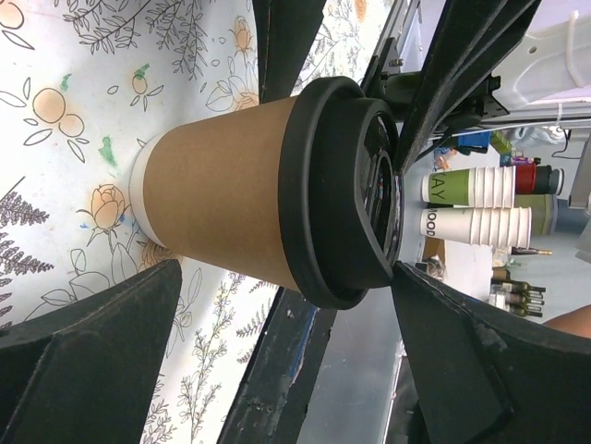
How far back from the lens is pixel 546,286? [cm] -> 241.7 centimeters
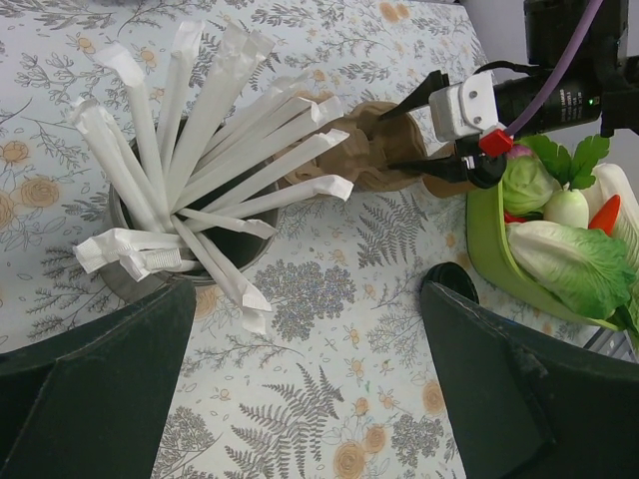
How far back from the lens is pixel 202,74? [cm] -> 44.1 centimeters
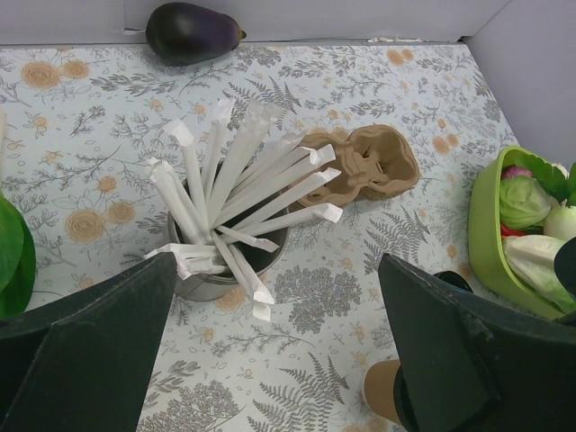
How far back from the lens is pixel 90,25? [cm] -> 46.2 centimeters
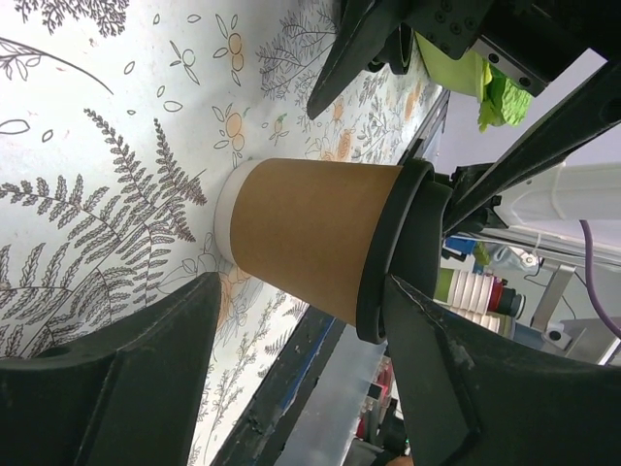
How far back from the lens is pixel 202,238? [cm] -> 18.9 centimeters
